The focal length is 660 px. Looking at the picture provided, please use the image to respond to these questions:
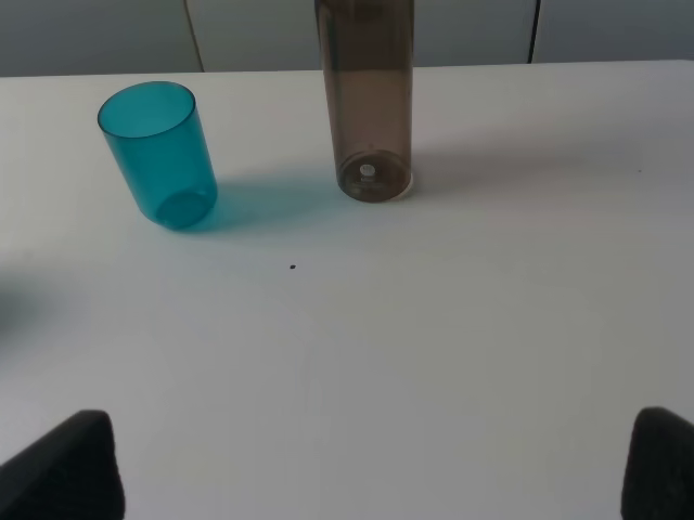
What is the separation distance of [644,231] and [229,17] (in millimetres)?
526

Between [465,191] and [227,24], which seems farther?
[227,24]

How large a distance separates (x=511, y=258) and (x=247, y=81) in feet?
1.069

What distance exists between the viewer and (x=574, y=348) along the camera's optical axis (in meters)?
0.428

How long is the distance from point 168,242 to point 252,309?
101 millimetres

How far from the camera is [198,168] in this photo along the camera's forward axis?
0.502m

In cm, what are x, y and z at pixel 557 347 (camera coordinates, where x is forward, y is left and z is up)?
(42.9, -13.5, -5.5)

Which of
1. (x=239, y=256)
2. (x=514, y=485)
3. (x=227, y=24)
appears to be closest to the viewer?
(x=514, y=485)

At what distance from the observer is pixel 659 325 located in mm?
437

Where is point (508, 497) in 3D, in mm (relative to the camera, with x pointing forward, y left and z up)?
(362, -86, -128)

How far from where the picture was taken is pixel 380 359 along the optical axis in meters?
0.430

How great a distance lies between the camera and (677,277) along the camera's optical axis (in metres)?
0.465

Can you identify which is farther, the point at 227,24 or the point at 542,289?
the point at 227,24

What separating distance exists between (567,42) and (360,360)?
527 millimetres

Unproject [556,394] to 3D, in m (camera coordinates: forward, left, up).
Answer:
(0.404, -0.126, -0.081)

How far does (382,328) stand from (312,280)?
0.069 metres

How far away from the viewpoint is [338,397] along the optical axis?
41.3 centimetres

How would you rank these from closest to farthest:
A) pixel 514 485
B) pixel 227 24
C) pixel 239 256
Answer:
pixel 514 485, pixel 239 256, pixel 227 24

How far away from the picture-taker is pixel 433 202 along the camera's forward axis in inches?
21.04

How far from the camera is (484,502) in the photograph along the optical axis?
1.183 ft

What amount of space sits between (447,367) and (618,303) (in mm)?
129

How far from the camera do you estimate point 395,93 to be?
0.464m

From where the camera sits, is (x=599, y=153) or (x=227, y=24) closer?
(x=599, y=153)
